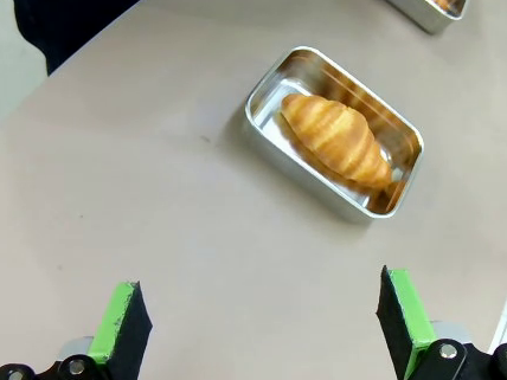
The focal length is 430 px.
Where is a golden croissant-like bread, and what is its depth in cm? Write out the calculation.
Location: (331, 130)
Opposite edges: (307, 95), (373, 188)
Apparent span = √((373 − 307)² + (188 − 95)²) = 114 px
Actual span ≈ 12.2 cm
Depth = focal length × actual span / apparent span = 430 × 12.2 / 114 = 46.0 cm
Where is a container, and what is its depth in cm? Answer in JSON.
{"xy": [305, 71], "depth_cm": 46.6}
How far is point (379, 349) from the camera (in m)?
0.407
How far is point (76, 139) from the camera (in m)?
0.398
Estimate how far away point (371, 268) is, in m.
0.439
